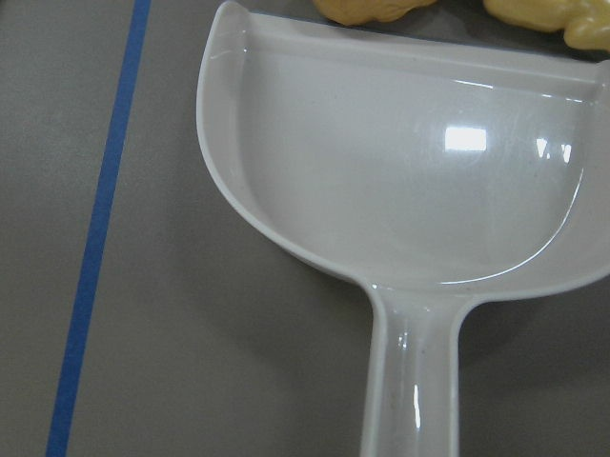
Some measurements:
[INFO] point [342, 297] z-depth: 22.9 centimetres
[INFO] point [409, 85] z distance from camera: 25.8 centimetres
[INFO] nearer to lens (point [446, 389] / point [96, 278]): point [446, 389]
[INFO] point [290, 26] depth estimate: 26.6 centimetres
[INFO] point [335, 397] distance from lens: 21.8 centimetres
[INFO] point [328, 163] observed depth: 24.6 centimetres
